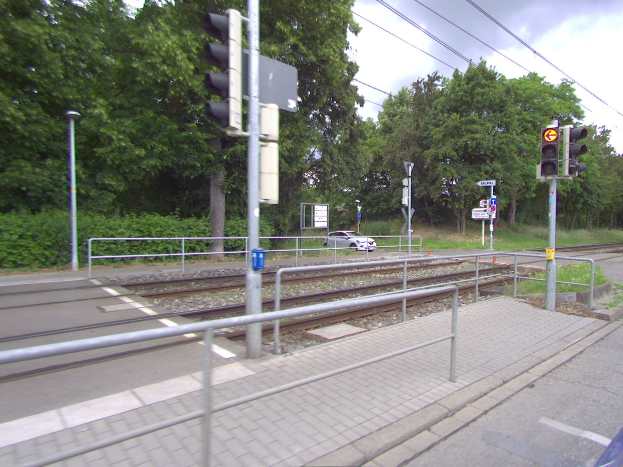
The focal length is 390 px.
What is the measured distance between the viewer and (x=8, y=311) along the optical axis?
6.07m

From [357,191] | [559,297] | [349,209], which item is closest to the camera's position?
[559,297]

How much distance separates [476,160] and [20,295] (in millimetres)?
30985

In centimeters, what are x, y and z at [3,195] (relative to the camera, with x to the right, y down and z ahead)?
(-830, -99, 1088)

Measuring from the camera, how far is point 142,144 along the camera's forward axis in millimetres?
12958

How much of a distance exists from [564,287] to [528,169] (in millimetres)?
27201

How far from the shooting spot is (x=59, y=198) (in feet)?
39.0

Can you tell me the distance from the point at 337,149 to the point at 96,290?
42.4 feet

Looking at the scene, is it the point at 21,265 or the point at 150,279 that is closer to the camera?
the point at 150,279

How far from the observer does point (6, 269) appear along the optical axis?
10.3 m

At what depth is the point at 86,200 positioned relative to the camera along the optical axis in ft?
40.8

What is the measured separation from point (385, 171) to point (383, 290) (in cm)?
3324

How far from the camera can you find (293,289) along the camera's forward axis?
29.2 ft

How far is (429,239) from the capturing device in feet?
105

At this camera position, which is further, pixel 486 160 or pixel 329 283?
pixel 486 160

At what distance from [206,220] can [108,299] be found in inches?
286

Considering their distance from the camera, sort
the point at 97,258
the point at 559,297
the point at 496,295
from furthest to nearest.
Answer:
the point at 97,258, the point at 496,295, the point at 559,297

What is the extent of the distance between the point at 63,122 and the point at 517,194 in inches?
1515

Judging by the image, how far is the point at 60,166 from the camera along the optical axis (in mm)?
11769

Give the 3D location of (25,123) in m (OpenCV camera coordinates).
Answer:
(-7.66, -2.84, 10.77)

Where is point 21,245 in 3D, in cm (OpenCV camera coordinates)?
(-765, 30, 1063)

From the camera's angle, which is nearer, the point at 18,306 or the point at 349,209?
the point at 18,306

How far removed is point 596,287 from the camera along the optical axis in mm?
6677
